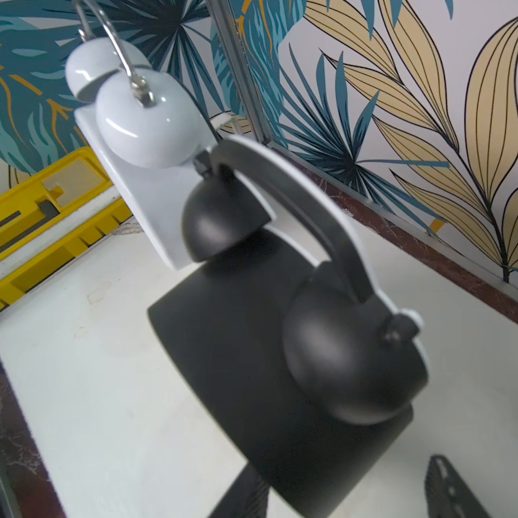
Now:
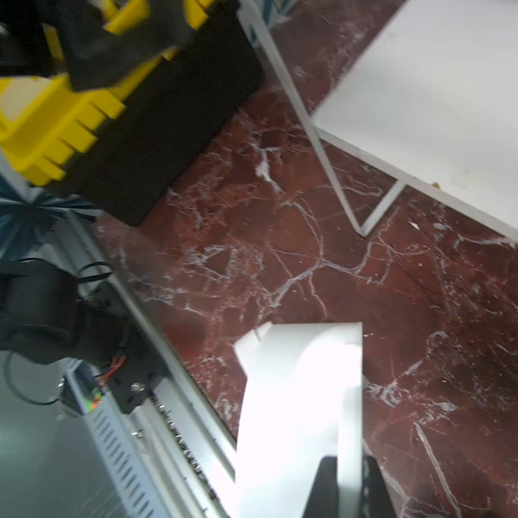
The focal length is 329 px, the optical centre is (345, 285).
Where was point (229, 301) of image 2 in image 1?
hidden
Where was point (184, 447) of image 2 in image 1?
out of view
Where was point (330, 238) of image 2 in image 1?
hidden
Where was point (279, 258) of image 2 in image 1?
hidden
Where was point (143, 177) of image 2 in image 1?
hidden
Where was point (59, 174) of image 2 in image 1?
out of view
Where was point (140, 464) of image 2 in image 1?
out of view
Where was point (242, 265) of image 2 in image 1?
hidden
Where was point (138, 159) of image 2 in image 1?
hidden
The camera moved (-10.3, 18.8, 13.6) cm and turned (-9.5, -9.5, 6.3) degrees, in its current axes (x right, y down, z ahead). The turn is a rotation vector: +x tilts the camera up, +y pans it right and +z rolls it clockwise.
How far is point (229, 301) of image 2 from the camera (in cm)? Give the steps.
Same point in image 1: hidden, so can't triangulate
Depth by eye: about 42.3 cm
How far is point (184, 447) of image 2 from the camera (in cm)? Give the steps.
Same point in image 1: out of view, so can't triangulate
Depth by eye: about 37.2 cm
